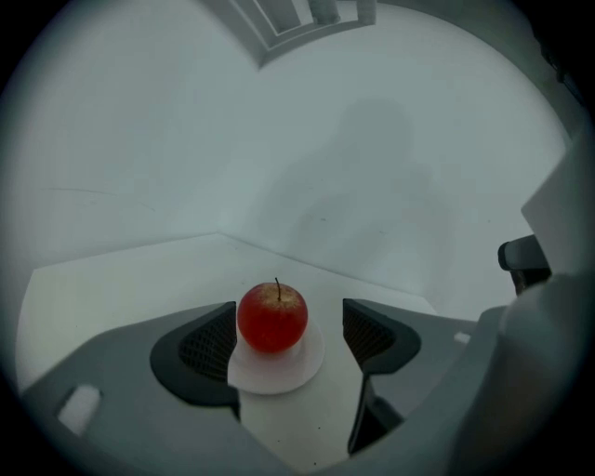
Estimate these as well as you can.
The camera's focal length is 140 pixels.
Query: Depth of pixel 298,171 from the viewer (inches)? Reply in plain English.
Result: Pixel 298,171 has a depth from the camera of 17 inches.
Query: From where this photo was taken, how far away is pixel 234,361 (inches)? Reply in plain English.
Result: The distance from the camera to pixel 234,361 is 5 inches.
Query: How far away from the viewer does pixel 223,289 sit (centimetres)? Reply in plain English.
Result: Seen from the camera, pixel 223,289 lies at a depth of 24 centimetres.
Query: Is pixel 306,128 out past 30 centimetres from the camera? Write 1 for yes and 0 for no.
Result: 1
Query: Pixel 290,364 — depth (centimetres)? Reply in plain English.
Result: Looking through the camera, pixel 290,364 is about 13 centimetres away.
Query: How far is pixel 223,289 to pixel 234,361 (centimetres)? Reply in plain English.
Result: The 3D distance between pixel 223,289 and pixel 234,361 comes to 14 centimetres.
